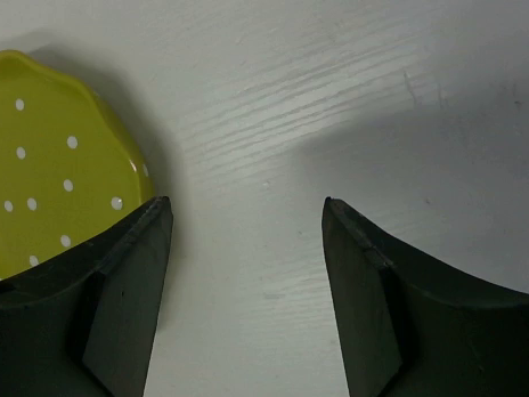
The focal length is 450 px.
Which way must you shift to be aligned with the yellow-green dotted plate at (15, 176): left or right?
For the yellow-green dotted plate at (15, 176), it's left.
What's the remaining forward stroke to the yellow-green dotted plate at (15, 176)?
Approx. 7.9 centimetres.
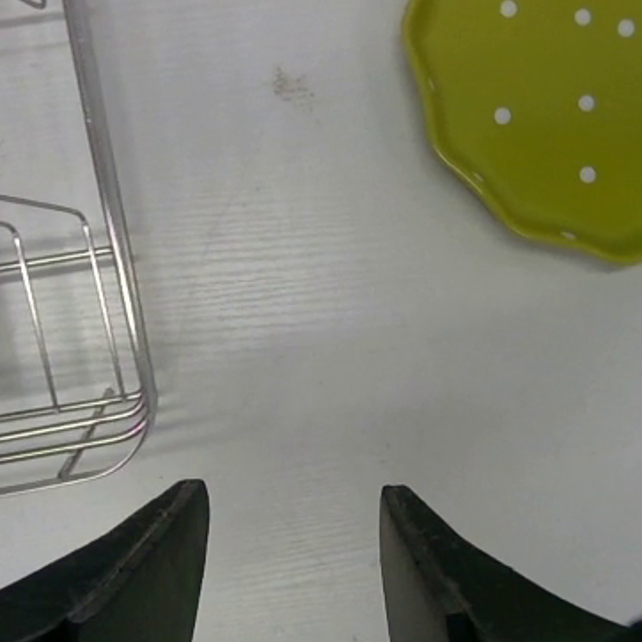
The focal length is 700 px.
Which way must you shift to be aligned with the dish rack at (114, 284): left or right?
For the dish rack at (114, 284), it's left.
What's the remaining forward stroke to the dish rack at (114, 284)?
Approx. 16.7 centimetres.
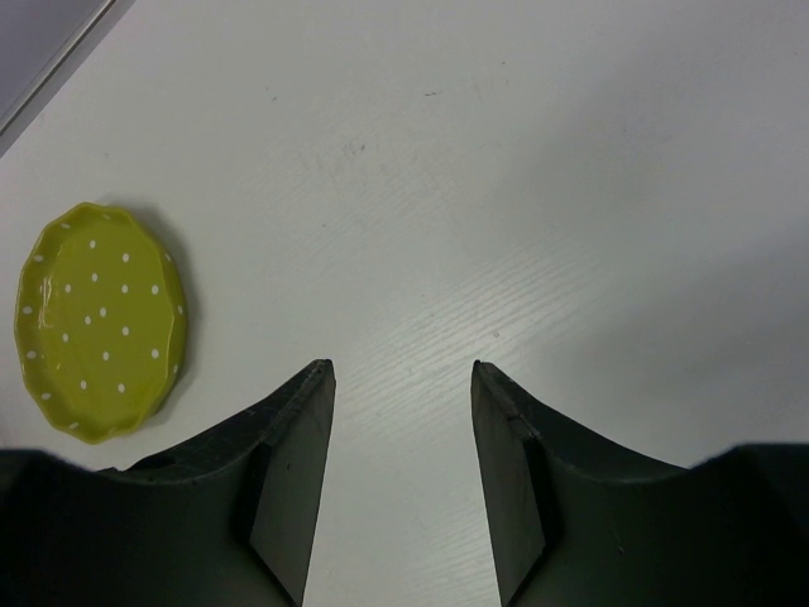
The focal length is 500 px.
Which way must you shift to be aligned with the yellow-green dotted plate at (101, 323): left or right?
For the yellow-green dotted plate at (101, 323), it's left.
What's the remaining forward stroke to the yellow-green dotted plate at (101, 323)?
Approx. 17.4 centimetres.
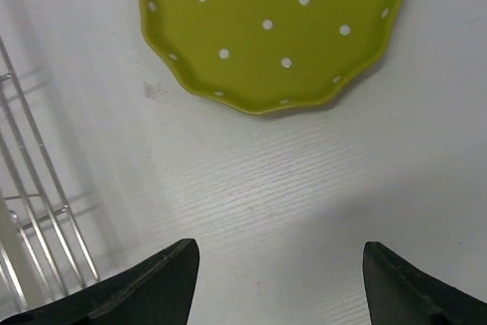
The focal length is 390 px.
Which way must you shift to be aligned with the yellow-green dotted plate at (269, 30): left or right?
For the yellow-green dotted plate at (269, 30), it's left.
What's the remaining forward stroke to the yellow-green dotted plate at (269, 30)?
Approx. 20.0 centimetres.
